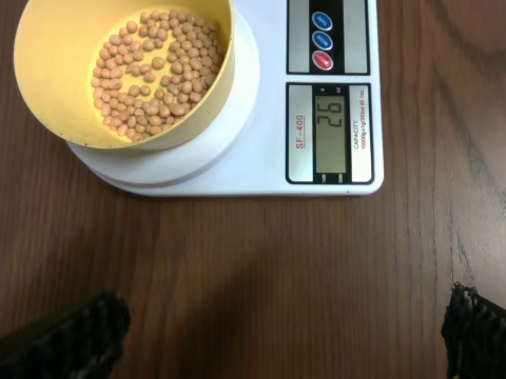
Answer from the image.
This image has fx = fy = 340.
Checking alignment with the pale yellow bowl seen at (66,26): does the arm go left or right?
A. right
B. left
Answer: B. left
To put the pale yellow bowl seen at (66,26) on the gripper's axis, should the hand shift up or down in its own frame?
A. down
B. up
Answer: B. up
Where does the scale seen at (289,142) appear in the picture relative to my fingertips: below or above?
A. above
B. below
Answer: A. above
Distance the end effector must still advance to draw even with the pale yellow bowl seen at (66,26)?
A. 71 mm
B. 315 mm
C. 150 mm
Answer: C. 150 mm
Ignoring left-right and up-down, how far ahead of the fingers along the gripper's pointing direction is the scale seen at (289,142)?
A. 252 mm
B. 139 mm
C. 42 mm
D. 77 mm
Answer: B. 139 mm
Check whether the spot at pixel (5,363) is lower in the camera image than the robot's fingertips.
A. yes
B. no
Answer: A. yes
